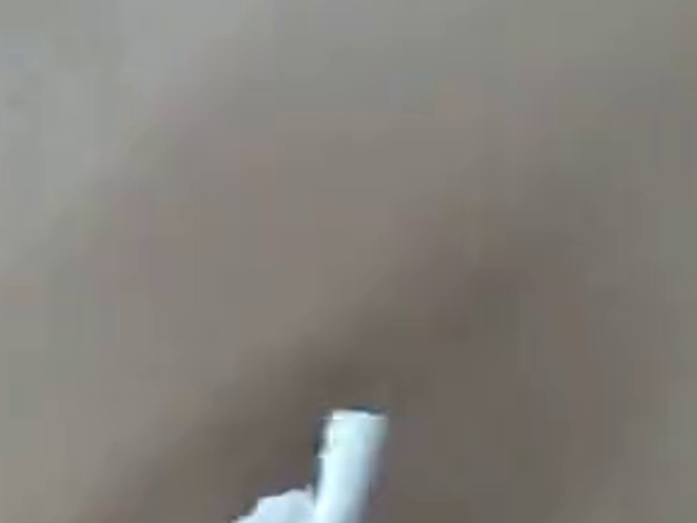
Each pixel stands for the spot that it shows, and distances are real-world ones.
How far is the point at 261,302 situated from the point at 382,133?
0.06 meters

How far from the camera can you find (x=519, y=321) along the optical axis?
0.858ft

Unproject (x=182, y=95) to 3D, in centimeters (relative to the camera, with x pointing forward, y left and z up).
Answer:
(24.2, 4.3, 4.2)

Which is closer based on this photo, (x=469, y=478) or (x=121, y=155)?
(x=121, y=155)

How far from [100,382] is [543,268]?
12.6cm

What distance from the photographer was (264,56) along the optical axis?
9.57 inches

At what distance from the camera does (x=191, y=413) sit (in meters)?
0.26

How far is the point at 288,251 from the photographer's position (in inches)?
9.91

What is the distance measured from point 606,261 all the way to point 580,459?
0.192 feet

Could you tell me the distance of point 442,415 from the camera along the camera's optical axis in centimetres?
26.4

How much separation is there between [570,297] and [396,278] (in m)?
0.05

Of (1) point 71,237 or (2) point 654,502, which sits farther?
(2) point 654,502

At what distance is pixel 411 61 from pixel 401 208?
0.04m

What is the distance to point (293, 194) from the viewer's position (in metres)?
0.25

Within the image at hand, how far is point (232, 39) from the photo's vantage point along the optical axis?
0.24 metres

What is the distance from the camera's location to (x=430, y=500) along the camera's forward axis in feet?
0.88

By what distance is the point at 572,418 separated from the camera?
0.27m

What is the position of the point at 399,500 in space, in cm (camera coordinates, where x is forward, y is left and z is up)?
(26.6, -1.5, -6.9)

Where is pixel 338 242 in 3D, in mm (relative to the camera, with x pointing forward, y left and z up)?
(253, 3, 5)

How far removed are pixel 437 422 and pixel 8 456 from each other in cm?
12.1
